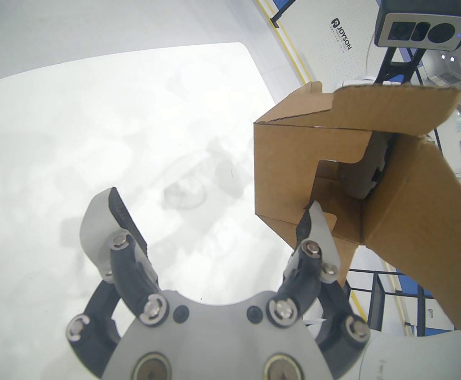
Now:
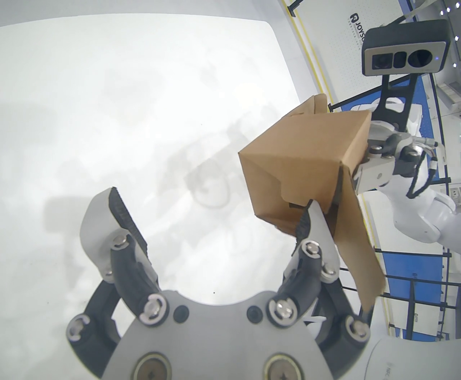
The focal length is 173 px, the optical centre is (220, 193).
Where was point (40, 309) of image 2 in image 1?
[47, 310]
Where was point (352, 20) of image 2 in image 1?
[333, 25]
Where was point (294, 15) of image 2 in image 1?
[277, 26]
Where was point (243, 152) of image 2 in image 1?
moved
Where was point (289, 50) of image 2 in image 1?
[275, 60]
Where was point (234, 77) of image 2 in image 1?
[213, 96]
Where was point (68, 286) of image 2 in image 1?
[71, 290]
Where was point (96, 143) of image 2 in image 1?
[90, 168]
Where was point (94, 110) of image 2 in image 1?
[88, 140]
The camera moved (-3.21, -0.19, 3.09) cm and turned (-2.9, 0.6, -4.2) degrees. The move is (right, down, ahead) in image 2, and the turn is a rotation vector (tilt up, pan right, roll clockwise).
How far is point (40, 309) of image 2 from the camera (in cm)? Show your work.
Match in image 1: (47, 310)
Lens distortion: too large to triangulate
Depth by eye ~ 14.1 cm
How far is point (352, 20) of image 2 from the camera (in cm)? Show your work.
Match in image 1: (333, 25)
Lens distortion: too large to triangulate
Depth by eye ~ 182.7 cm
